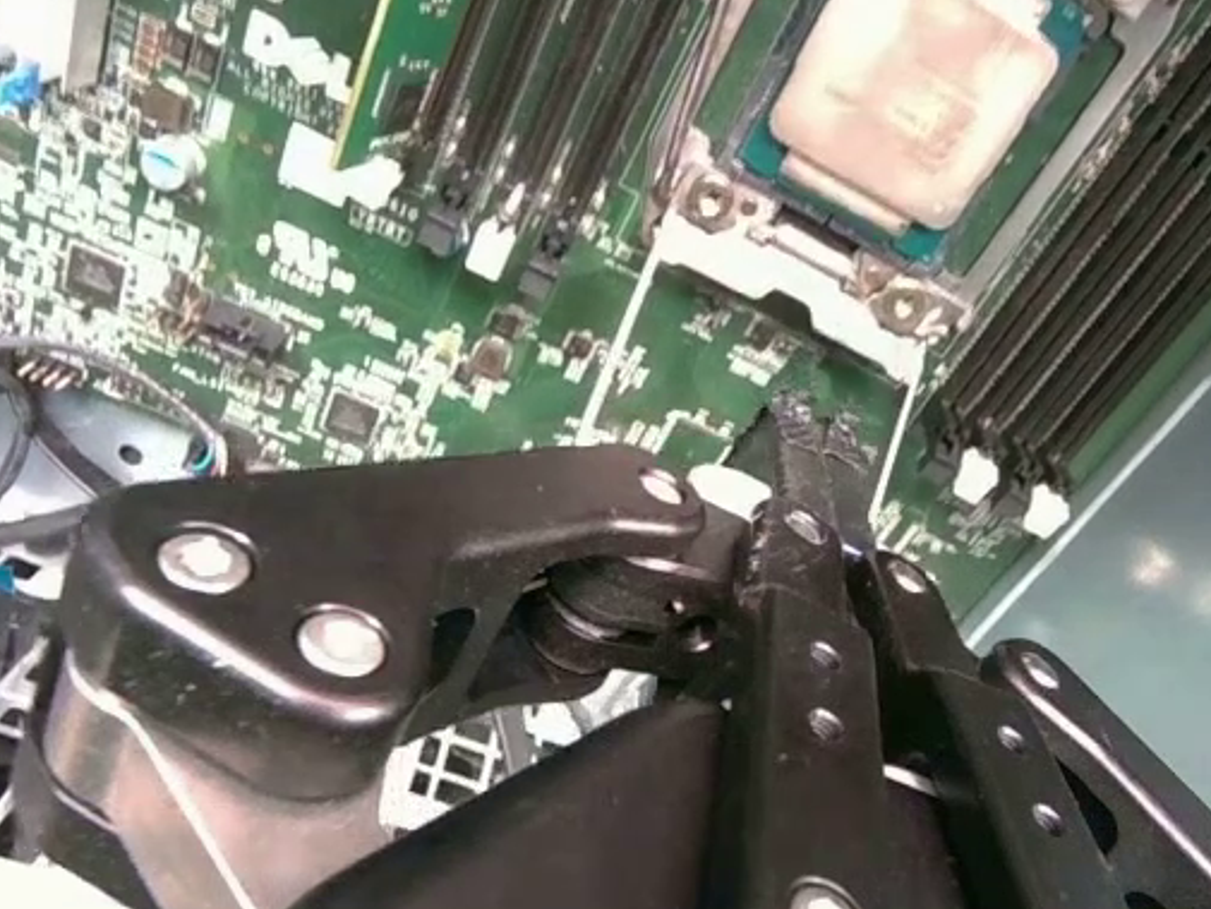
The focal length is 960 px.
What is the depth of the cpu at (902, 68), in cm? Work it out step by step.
True size ≈ 4.2 cm
Edges: (820, 20), (1014, 134)
Apparent size = √((1014 − 820)² + (134 − 20)²) = 225 px
Distance from the camera = focal length × true size ÷ apparent size = 960 × 4.2 ÷ 225 = 17.9 cm
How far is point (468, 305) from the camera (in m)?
0.206
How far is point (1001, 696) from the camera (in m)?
0.102
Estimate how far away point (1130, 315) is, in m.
0.207
